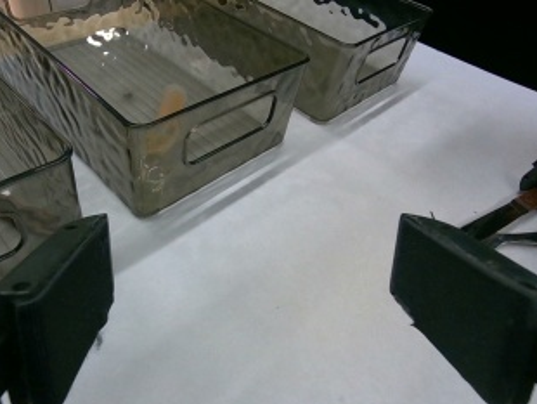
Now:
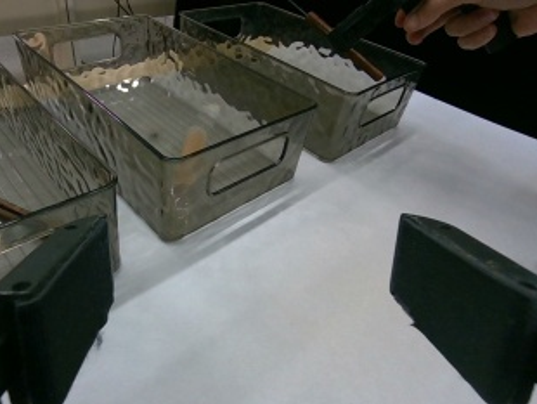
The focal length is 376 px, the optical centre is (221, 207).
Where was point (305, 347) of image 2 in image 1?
[293, 334]
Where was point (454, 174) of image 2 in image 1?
[457, 135]
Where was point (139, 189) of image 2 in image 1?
[106, 159]
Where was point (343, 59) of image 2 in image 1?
[340, 6]
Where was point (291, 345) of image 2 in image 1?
[277, 332]
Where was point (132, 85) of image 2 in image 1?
[105, 38]
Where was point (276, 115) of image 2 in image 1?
[263, 70]
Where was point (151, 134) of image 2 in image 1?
[125, 94]
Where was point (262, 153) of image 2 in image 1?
[248, 114]
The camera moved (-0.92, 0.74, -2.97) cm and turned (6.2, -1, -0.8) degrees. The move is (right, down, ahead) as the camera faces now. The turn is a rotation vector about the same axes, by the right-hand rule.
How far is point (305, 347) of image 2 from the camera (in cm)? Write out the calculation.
Match in image 1: (293, 334)
Lens distortion: small
With the camera's turn undone = (293, 334) rotated by (-6.2, 1, 0.8) degrees = (301, 383)
Disparity in y = 383 - 347 = 36 px
Pixels from centre = 383 - 207 = 176 px
Depth = (focal length * move down - pixels from centre * move ahead) / disparity = (376 * 0.74 - 176 * (-2.97)) / 36 = (278.24 - (-522.72)) / 36 = 800.96 / 36 = 22.2 cm
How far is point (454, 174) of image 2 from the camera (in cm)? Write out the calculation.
Match in image 1: (457, 135)
Lens distortion: small
With the camera's turn undone = (457, 135) rotated by (-6.2, 1, 0.8) degrees = (463, 179)
Disparity in x = 463 - 454 = 9 px, too small to triangulate
Depth by eye: about 39.7 cm
